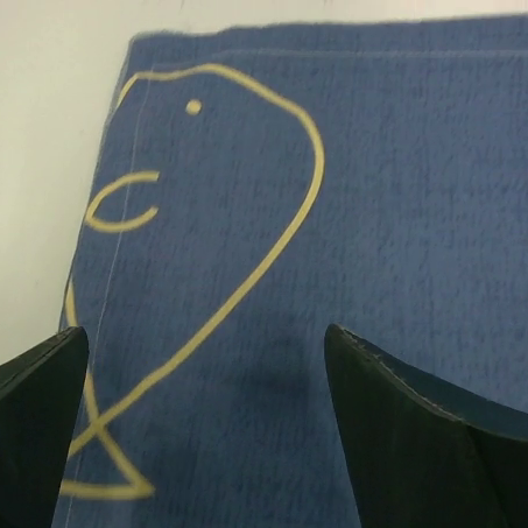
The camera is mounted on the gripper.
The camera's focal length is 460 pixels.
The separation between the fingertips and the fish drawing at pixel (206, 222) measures 72 millimetres.
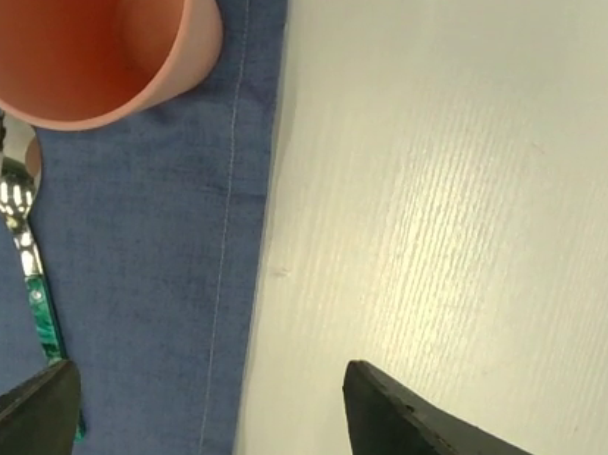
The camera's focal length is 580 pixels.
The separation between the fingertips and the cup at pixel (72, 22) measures 192 millimetres.
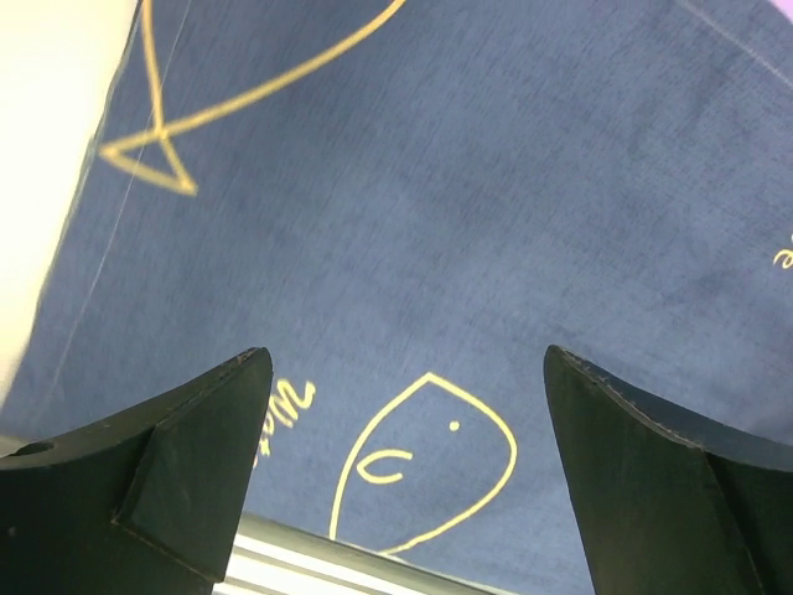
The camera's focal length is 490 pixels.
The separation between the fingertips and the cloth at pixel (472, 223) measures 149 millimetres.
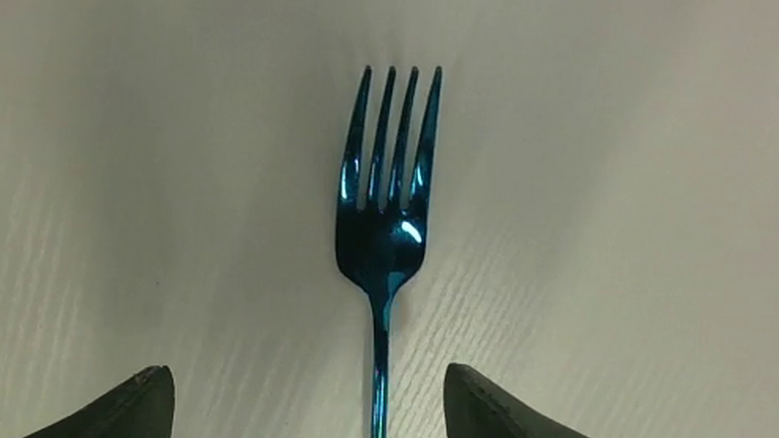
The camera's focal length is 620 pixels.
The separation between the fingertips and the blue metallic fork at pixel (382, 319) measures 30 millimetres.
